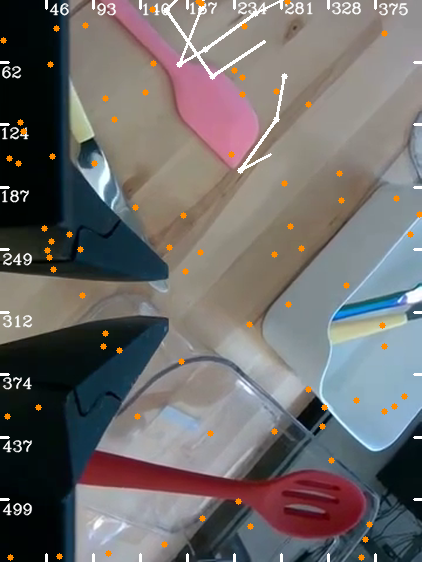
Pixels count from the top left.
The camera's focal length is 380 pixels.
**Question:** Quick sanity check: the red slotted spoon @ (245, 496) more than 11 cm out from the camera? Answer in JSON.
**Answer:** {"result": true}

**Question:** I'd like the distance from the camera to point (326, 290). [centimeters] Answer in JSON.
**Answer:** {"result_cm": 28.3}

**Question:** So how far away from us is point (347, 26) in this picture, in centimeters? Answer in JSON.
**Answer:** {"result_cm": 25.7}

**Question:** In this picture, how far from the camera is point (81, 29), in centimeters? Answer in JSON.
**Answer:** {"result_cm": 18.8}

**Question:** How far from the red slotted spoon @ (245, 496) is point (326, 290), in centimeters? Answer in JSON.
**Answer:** {"result_cm": 16.2}

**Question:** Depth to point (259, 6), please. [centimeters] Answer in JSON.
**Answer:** {"result_cm": 22.5}

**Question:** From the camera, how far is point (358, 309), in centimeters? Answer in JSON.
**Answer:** {"result_cm": 31.5}

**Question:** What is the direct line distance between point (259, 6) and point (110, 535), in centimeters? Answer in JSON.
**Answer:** {"result_cm": 40.8}

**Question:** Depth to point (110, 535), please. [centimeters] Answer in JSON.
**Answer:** {"result_cm": 32.3}

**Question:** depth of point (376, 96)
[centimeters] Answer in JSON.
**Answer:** {"result_cm": 29.1}

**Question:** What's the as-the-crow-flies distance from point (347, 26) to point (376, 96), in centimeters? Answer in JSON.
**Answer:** {"result_cm": 5.9}

